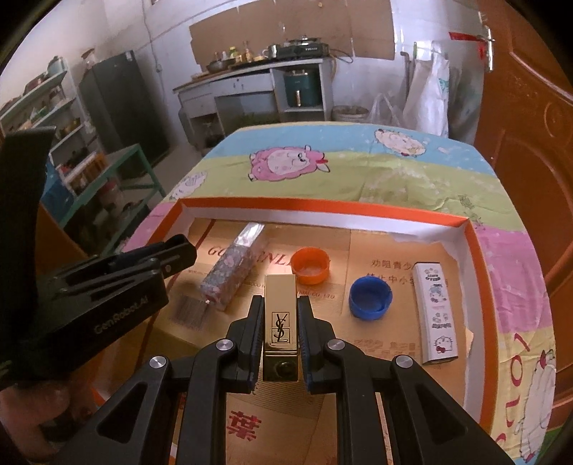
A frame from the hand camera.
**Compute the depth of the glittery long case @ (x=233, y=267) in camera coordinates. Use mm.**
164mm

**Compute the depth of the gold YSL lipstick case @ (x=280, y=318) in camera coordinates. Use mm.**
109mm

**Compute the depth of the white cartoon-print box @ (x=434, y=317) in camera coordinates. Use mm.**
118mm

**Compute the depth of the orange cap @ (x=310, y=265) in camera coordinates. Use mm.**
176mm

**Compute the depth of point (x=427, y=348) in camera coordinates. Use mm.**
109mm

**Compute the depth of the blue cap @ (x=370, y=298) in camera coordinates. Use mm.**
144mm

